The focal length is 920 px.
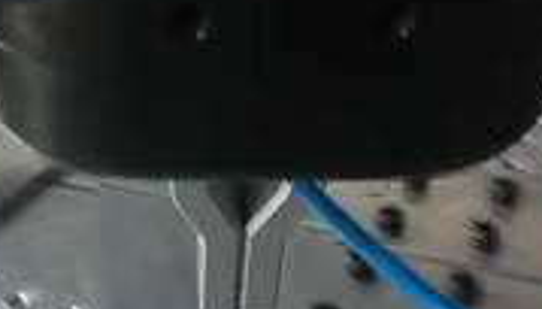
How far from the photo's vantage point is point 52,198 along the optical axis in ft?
1.09

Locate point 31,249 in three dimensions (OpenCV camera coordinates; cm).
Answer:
(-8.0, 3.2, 30.2)

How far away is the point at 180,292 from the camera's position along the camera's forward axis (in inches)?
10.94

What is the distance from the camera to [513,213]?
0.32m

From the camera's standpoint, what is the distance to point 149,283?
0.28 m

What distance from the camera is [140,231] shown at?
310 mm

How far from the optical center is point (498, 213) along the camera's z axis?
12.45 inches

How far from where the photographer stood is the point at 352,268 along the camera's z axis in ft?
0.94

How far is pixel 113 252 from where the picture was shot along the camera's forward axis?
11.75 inches

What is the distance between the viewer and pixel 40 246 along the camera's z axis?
0.30m
